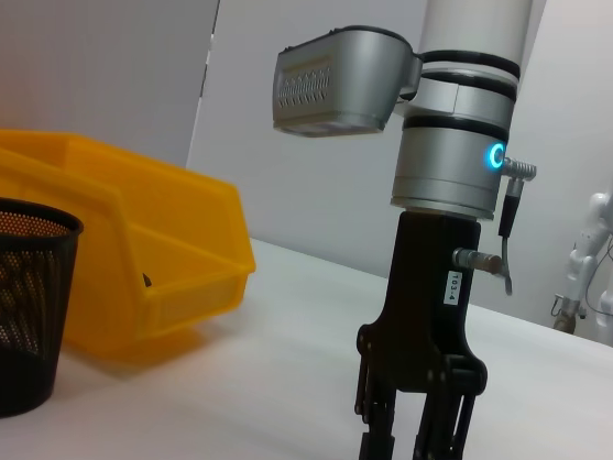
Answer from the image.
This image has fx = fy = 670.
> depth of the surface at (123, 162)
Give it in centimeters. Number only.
58.2
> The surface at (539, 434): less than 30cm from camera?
No
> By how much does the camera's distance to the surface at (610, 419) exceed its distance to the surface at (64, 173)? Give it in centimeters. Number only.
12.4
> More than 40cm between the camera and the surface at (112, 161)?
Yes
